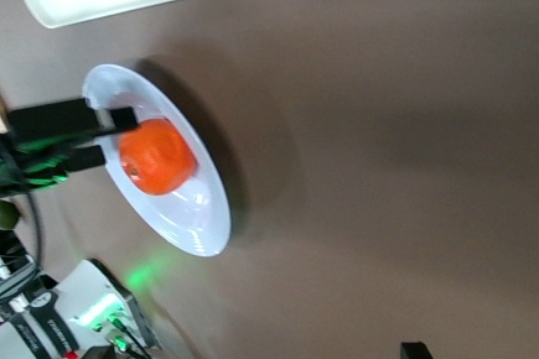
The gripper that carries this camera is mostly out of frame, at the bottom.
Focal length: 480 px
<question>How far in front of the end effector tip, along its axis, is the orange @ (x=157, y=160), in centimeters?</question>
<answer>28.4 cm</answer>
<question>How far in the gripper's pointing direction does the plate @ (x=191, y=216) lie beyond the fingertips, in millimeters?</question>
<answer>350 mm</answer>
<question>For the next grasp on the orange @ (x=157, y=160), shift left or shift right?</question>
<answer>Left</answer>
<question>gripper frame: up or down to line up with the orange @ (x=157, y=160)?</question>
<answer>Up</answer>
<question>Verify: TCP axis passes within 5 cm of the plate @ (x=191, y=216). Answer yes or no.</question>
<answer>No</answer>
